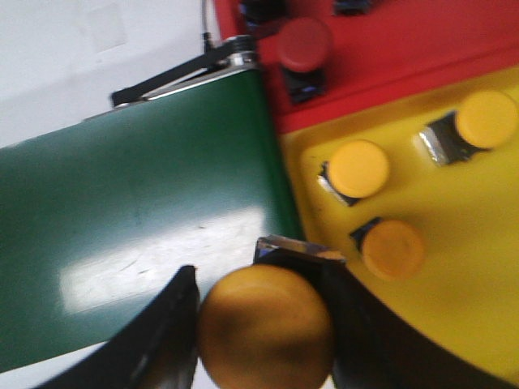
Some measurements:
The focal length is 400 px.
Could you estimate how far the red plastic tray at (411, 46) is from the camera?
13.3 inches

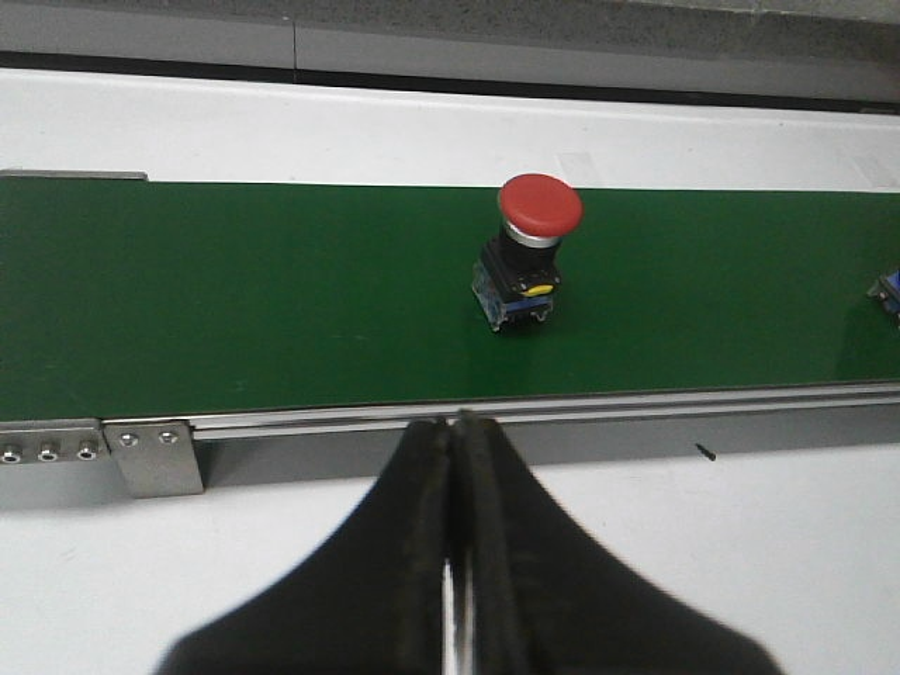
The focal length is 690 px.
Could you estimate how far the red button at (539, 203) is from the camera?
11.8 inches

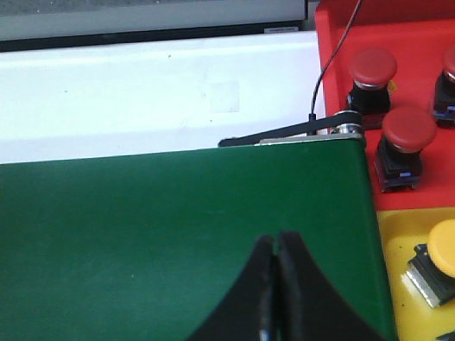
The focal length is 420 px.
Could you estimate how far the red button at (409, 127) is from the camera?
12.0 inches

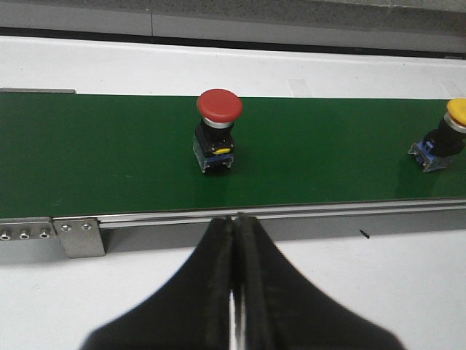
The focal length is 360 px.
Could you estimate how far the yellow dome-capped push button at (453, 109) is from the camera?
13.3 inches

